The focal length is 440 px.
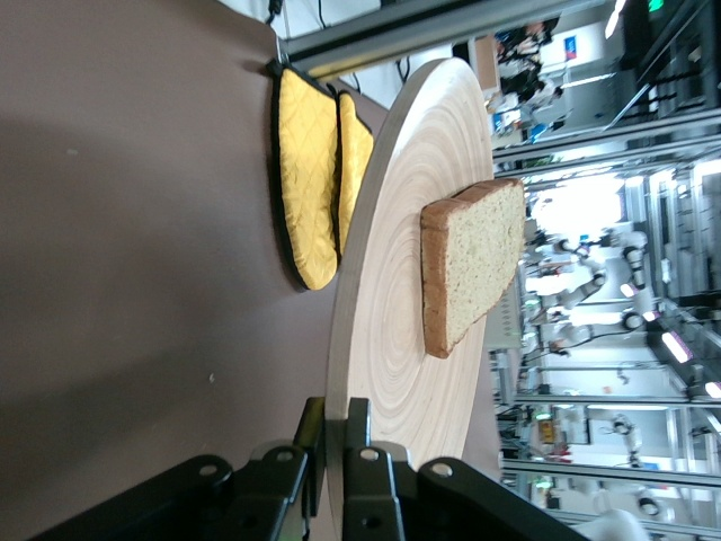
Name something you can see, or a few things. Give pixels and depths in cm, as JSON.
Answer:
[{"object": "toast", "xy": [473, 266], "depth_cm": 33.2}, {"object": "plate", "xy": [417, 225], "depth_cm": 28.2}]

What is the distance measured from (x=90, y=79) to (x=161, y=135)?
0.056m

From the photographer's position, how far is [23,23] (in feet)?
0.773

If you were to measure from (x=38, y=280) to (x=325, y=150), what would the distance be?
0.345 metres

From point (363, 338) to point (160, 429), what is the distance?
0.173m

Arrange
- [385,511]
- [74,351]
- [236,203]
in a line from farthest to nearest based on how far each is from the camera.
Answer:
[236,203], [74,351], [385,511]

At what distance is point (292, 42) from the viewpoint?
18.48 inches

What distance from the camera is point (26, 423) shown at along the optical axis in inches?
8.63

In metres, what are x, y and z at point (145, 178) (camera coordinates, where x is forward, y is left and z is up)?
(0.299, 0.150, 0.067)

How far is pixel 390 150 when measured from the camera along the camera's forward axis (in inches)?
6.48

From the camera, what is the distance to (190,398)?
31.8cm

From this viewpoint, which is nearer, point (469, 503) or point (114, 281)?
point (469, 503)

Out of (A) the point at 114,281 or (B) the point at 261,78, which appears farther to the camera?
(B) the point at 261,78

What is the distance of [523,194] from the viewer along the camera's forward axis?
14.95 inches

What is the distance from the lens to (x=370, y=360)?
0.224 m

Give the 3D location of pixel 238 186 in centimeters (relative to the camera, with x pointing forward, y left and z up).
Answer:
(38.8, 11.2, 7.9)

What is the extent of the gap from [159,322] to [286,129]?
23.5 centimetres

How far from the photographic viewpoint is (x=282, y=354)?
427mm
